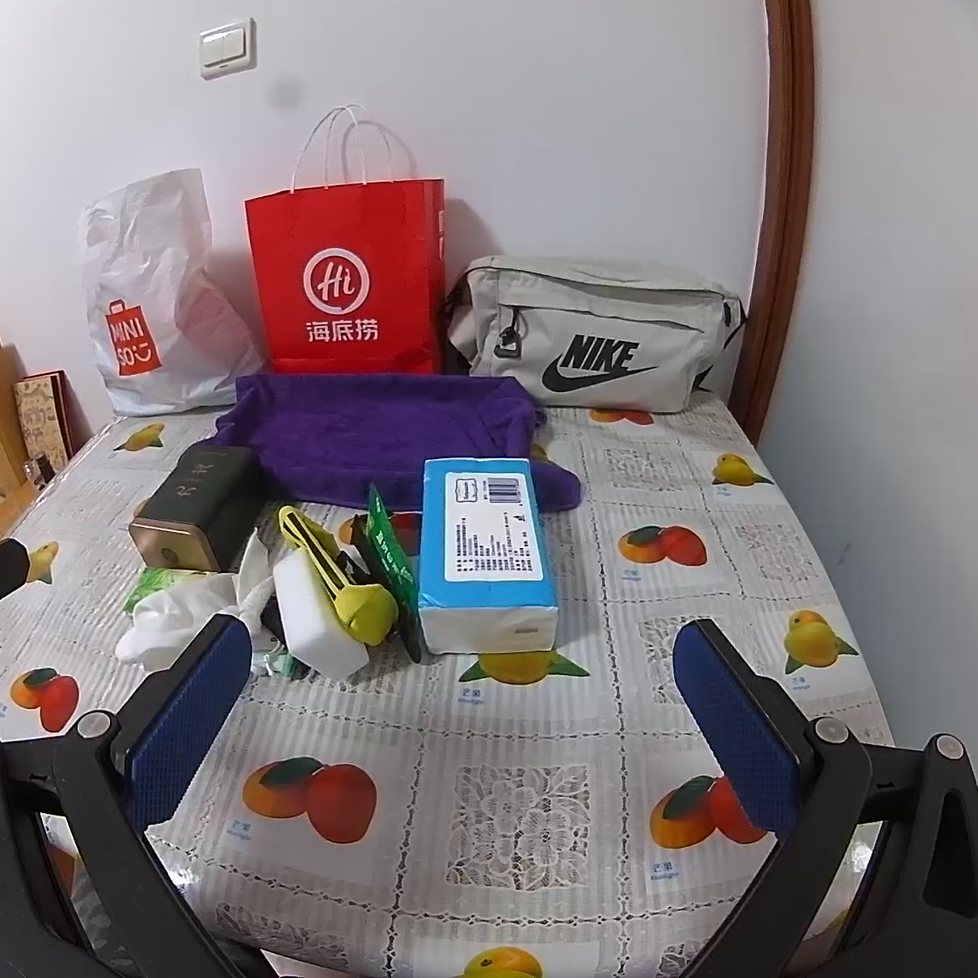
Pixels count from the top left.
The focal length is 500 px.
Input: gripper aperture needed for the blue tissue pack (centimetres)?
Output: Approximately 8.5cm.
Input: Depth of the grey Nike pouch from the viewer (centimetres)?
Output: Approximately 56.4cm.
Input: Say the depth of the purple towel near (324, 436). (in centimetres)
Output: Approximately 55.6cm.
